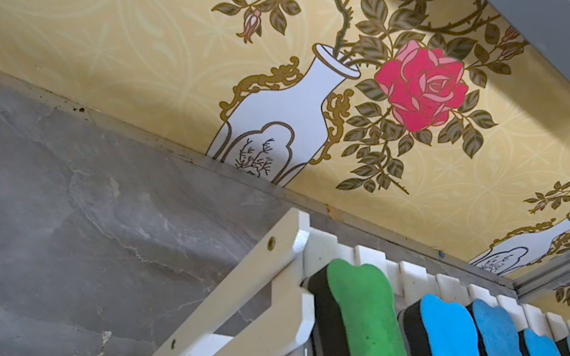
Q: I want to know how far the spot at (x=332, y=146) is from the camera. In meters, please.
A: 0.584 m
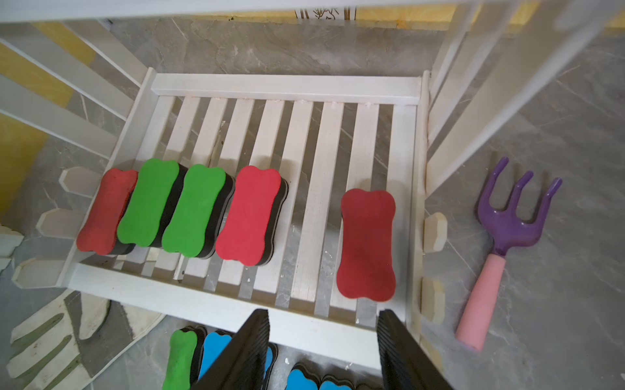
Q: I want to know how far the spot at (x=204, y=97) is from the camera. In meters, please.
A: 0.236 m
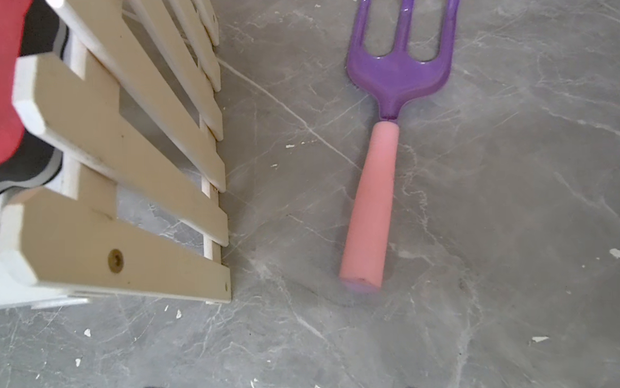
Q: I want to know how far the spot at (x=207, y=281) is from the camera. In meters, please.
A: 0.186 m
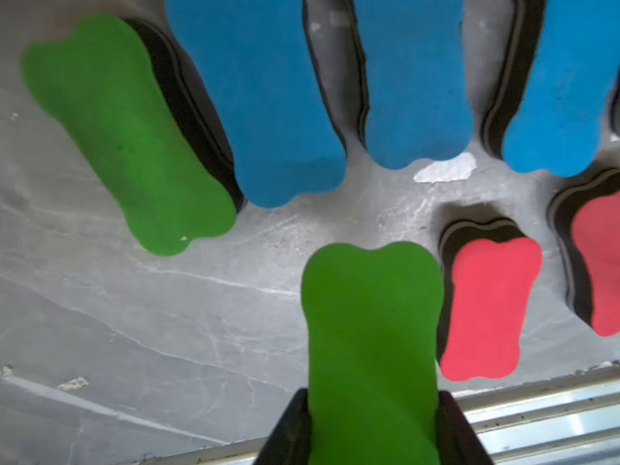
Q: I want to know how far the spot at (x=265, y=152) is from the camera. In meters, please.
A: 0.116 m
